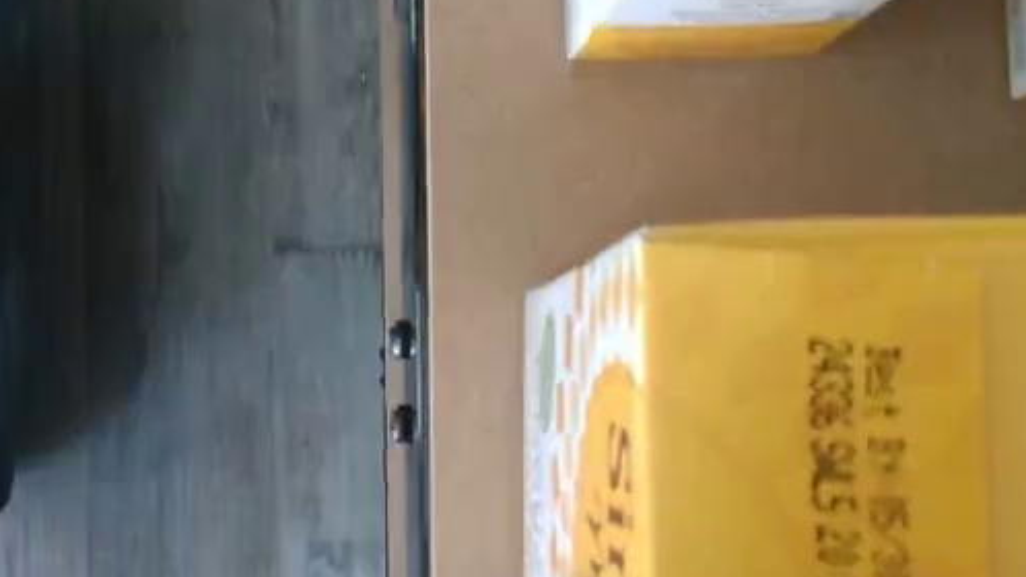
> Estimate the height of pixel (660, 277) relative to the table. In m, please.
0.110 m.
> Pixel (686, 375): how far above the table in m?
0.110 m.
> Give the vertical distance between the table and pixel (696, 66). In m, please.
0.000 m.
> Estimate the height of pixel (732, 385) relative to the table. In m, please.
0.110 m.
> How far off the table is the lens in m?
0.251 m.
